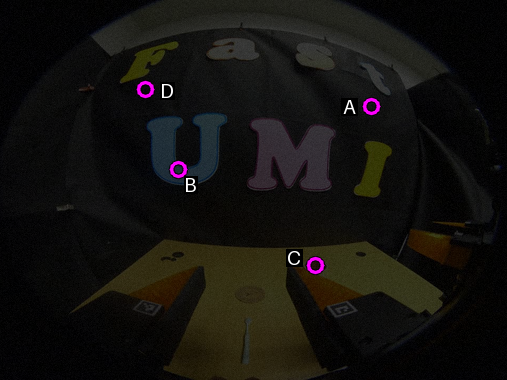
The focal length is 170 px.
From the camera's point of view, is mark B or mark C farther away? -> The farther one is mark B.
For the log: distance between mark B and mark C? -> Close to 629 mm.
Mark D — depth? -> 524 mm from the camera.
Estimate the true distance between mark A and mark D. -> Close to 1070 mm.
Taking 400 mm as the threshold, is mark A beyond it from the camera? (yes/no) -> Yes.
